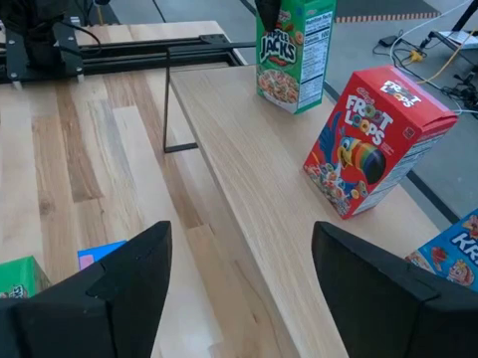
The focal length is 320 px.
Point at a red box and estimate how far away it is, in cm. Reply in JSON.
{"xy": [387, 122], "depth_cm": 23.7}
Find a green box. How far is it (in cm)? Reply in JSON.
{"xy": [293, 48], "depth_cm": 33.1}
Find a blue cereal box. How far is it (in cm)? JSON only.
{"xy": [476, 254], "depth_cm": 20.5}
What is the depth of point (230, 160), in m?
0.335
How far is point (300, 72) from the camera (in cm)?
34.2
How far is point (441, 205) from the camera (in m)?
1.718
